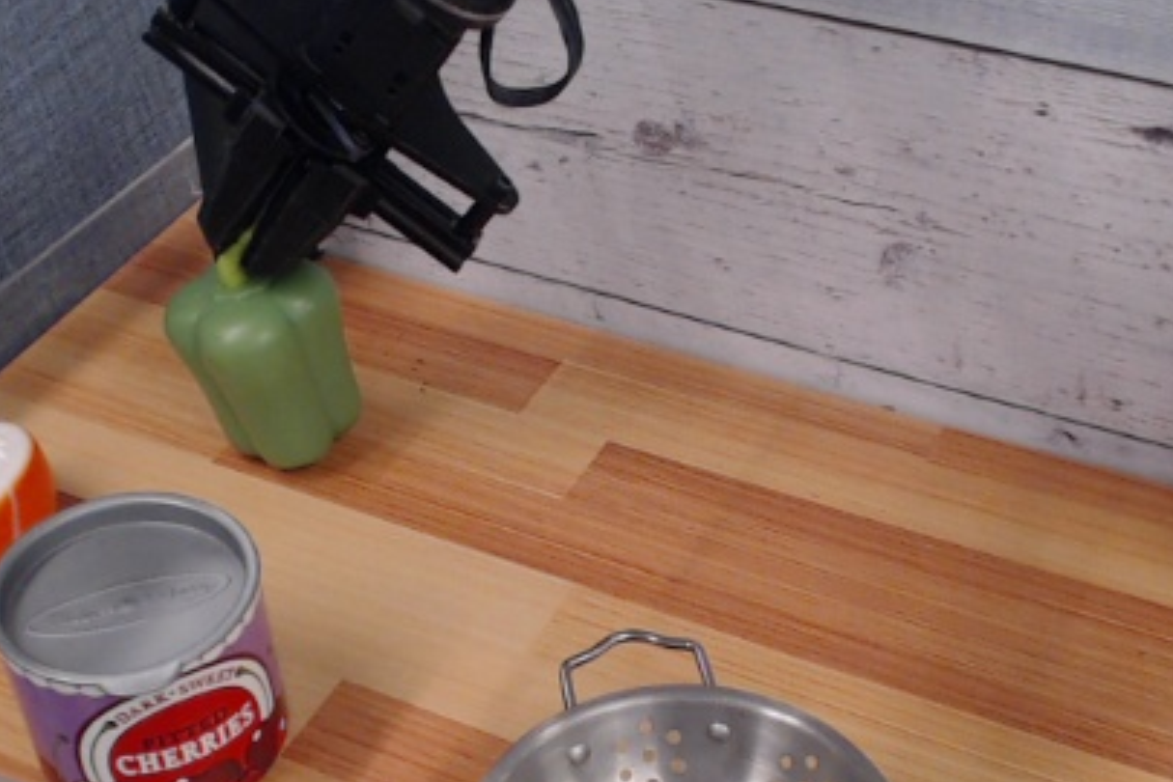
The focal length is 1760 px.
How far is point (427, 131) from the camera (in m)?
0.461
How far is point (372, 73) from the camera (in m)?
0.440
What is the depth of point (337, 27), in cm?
43.3
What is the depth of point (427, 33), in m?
0.429
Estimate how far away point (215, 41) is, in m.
0.457
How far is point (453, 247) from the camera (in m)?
0.481
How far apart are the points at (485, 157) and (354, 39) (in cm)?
5.1
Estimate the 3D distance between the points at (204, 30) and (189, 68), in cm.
1.0
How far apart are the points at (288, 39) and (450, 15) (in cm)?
5.3
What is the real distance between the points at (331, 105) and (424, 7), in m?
0.044
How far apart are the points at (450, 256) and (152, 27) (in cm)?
9.6
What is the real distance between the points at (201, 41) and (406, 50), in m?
0.059
